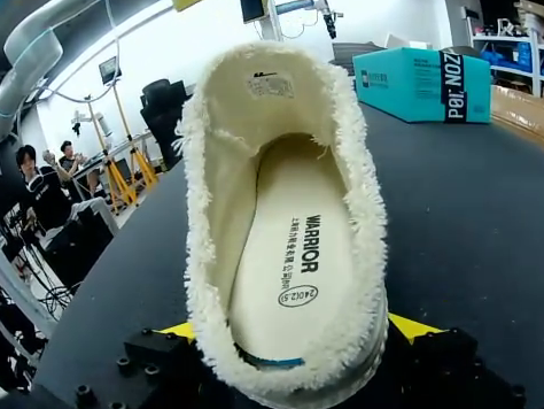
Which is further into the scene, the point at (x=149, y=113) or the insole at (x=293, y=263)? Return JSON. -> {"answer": "point at (x=149, y=113)"}
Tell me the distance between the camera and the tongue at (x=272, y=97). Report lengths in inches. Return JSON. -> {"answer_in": 4.9}
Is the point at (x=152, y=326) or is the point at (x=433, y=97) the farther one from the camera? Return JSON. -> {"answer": "point at (x=433, y=97)"}
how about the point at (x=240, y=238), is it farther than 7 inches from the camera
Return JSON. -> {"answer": false}
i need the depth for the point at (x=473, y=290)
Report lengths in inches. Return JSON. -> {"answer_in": 3.6}
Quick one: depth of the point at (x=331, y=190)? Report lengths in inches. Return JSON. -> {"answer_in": 5.1}
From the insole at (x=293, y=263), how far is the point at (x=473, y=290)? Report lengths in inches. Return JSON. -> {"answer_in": 4.1}
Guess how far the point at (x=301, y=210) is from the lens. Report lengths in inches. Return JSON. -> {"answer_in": 5.0}
